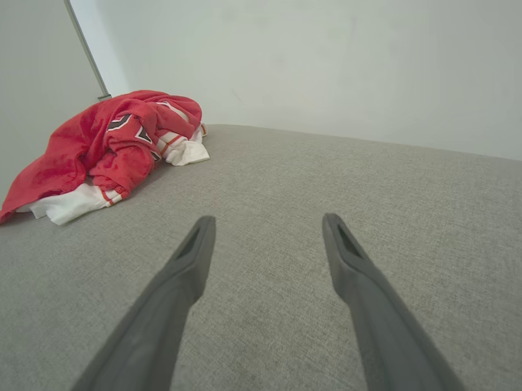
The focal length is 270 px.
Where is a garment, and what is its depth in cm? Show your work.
Location: (94, 147)
Edges: (3, 203), (200, 108)
Size in pixels = sqrt((200 - 3)^2 + (203 - 108)^2) = 219 px
True size ≈ 28.1 cm
Depth = focal length * true size / size in pixels = 270 * 28.1 / 219 = 34.6 cm
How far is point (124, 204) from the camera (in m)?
0.29
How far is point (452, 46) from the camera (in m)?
0.38
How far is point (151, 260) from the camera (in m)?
0.21
